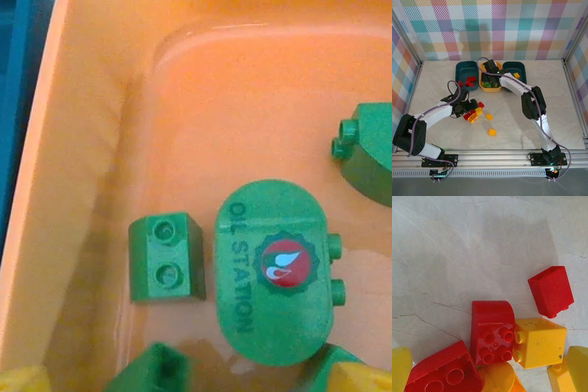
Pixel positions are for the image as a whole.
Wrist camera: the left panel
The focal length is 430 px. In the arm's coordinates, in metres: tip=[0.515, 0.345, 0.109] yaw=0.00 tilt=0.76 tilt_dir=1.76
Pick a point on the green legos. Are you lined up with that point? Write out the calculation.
Green legos: pixel (274, 274)
Spot straight below the gripper: (225, 369)
Gap right in the picture: about 0.021 m
Gap up in the picture: about 0.032 m
Picture right, in the arm's axes = (cos(yaw), sin(yaw)) = (cos(0.00), sin(0.00)) = (1.000, 0.000)
Picture up, in the arm's axes = (-sin(yaw), cos(yaw)) = (0.000, 1.000)
Move = gap right * picture right + gap up * picture up = 0.021 * (1.000, 0.000) + 0.032 * (0.000, 1.000) = (0.021, 0.032) m
Goal = tip + move = (0.515, 0.345) + (0.021, 0.032) = (0.536, 0.377) m
Length of the move = sqrt(0.021^2 + 0.032^2) = 0.038 m
Lined up (within 0.02 m)? 0.038 >= 0.02, so no
